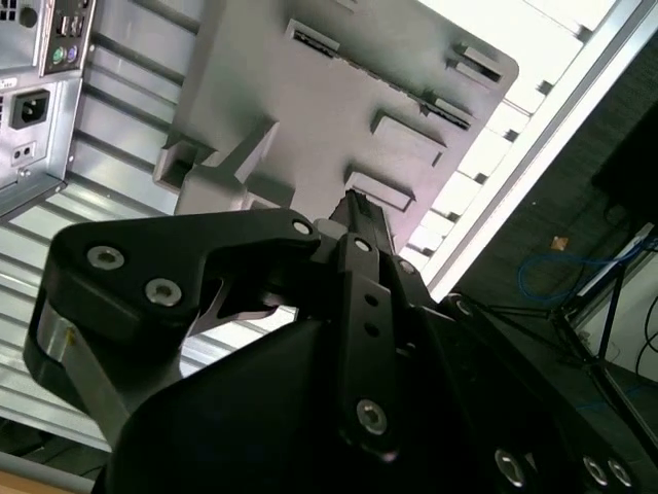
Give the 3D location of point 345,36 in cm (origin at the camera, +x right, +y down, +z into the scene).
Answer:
(1.3, -14.4, 28.1)

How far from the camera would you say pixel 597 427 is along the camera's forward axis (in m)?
1.63

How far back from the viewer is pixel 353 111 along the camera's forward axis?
0.30 m

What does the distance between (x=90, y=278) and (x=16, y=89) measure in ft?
0.80

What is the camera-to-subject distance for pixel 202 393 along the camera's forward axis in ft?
0.21

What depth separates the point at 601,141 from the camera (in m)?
1.08

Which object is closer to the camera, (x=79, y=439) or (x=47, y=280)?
(x=47, y=280)

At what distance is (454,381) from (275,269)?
0.06m

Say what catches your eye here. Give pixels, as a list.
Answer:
- loose blue cable [555,272]

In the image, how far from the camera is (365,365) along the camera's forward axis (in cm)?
7.6

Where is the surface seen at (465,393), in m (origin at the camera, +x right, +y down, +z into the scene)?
(0.027, 0.029, 0.079)

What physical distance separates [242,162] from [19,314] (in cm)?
36.7

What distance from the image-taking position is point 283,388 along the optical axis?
7.2 cm

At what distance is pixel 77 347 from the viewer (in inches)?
2.94

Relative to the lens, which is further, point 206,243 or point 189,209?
point 189,209

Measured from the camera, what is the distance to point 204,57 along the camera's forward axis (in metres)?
0.29

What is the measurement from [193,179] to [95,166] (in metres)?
0.21

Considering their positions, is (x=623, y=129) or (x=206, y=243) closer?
(x=206, y=243)
